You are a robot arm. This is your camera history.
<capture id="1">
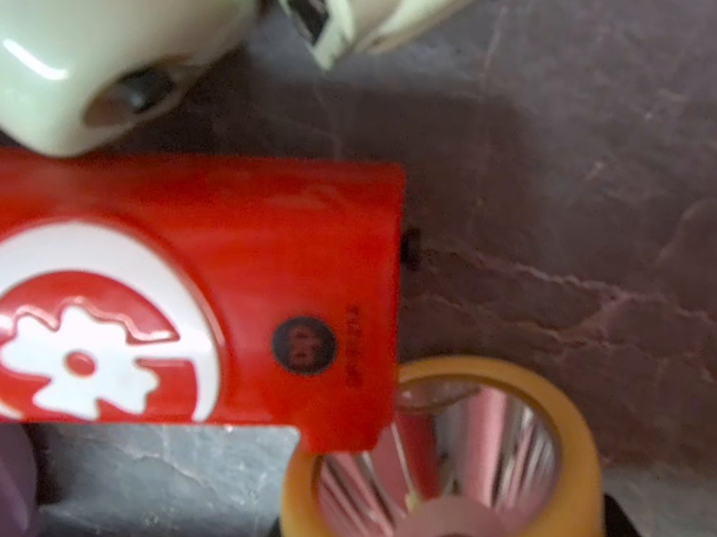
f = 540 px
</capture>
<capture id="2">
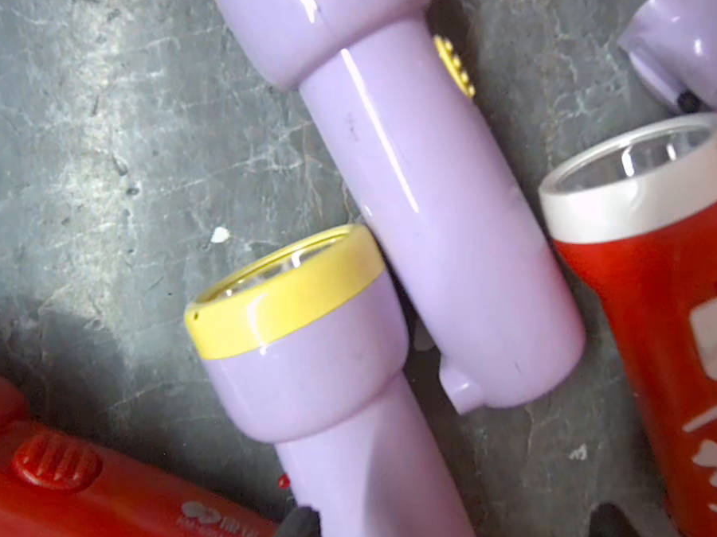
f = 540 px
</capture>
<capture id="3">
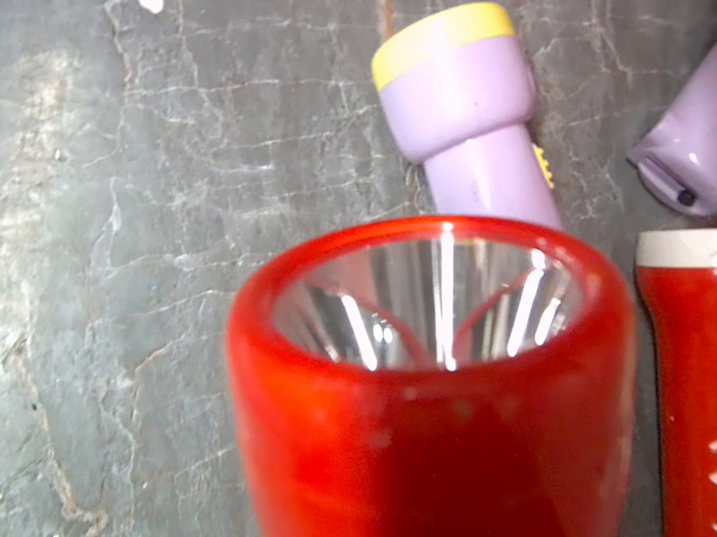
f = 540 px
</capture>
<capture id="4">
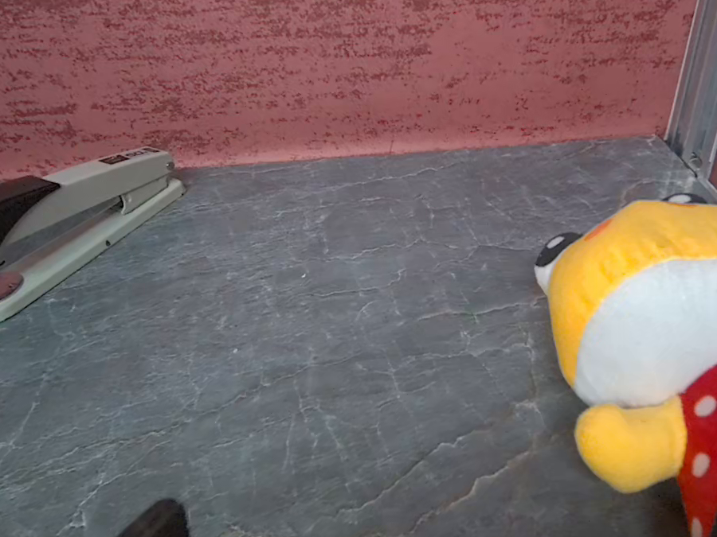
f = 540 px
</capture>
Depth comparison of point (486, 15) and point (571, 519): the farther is point (486, 15).
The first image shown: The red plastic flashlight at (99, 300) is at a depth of 2.7 inches.
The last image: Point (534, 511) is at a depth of 8.4 inches.
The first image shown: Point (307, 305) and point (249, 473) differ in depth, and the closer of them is point (307, 305).
